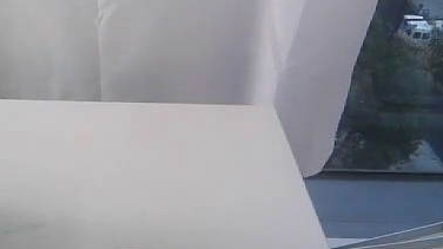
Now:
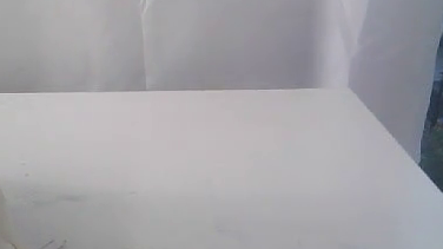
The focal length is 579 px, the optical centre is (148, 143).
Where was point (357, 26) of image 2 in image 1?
[287, 49]
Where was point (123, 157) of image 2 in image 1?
[76, 182]
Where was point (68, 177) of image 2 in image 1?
[30, 203]
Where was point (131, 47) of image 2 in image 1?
[88, 55]
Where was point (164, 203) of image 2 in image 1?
[107, 236]
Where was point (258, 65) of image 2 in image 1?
[201, 74]
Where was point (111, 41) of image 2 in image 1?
[70, 49]
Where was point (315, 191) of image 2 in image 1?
[227, 227]
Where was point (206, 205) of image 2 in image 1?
[141, 239]
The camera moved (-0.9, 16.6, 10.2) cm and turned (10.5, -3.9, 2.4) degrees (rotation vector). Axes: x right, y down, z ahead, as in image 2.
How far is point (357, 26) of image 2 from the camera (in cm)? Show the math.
In image 1: (287, 49)
Lens distortion: small
Corrected for the turn = (287, 49) rotated by (-10.5, 3.9, -2.4) degrees = (325, 149)
Disparity in y = 149 - 26 = 123 px
Pixels from centre = 149 - 143 = 6 px
Depth = (focal length * move down - pixels from centre * move ahead) / disparity = (579 * 16.6 - 6 * 10.2) / 123 = (9611.4 - 61.2) / 123 = 9550.2 / 123 = 77.6 cm
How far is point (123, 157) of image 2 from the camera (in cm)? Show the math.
In image 1: (76, 182)
Lens distortion: small
Corrected for the turn = (76, 182) rotated by (-10.5, 3.9, -2.4) degrees = (118, 293)
Disparity in y = 293 - 157 = 136 px
Pixels from centre = 293 - 143 = 150 px
Depth = (focal length * move down - pixels from centre * move ahead) / disparity = (579 * 16.6 - 150 * 10.2) / 136 = (9611.4 - 1530) / 136 = 8081.4 / 136 = 59.4 cm
